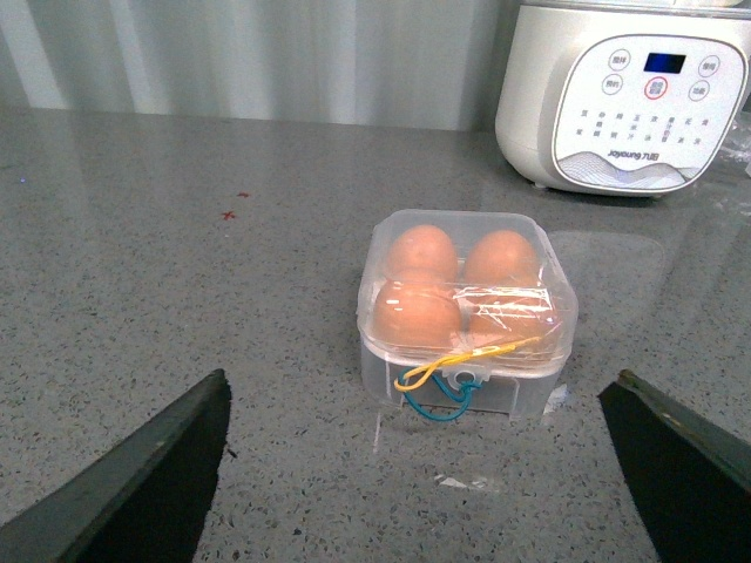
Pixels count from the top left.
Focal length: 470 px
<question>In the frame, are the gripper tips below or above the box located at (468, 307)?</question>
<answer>below</answer>
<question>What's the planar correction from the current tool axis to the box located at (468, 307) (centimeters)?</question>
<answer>3.3 cm right, then 4.2 cm down</answer>
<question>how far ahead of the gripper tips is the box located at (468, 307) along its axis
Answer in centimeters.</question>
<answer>9.8 cm</answer>
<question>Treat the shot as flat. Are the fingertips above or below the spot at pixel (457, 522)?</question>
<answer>above</answer>
